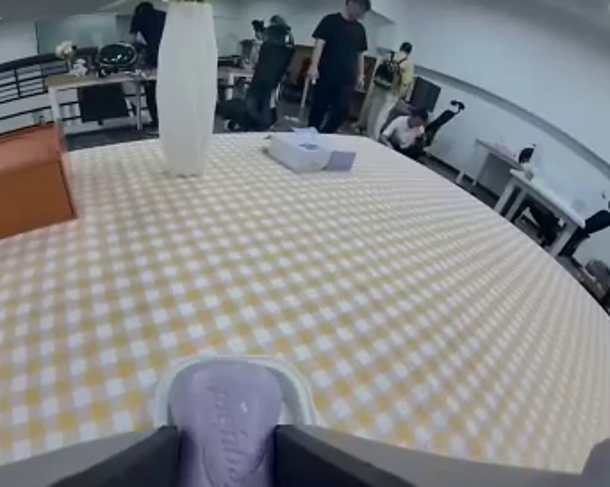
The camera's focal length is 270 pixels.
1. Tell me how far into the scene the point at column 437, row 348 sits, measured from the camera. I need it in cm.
22.0 cm.
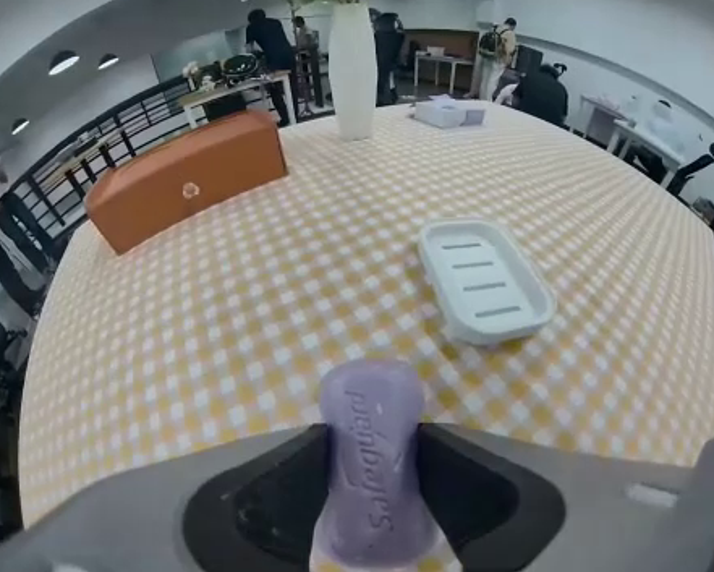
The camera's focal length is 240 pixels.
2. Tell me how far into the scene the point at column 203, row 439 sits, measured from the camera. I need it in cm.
11.9 cm.
